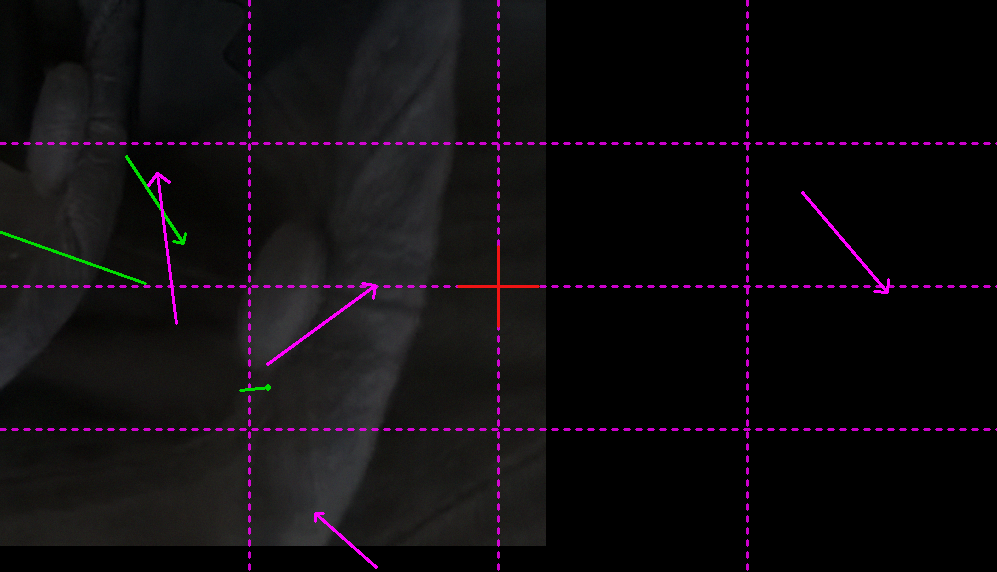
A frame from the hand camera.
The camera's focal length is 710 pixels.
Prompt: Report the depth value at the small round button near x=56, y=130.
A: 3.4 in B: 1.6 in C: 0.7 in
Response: A: 3.4 in

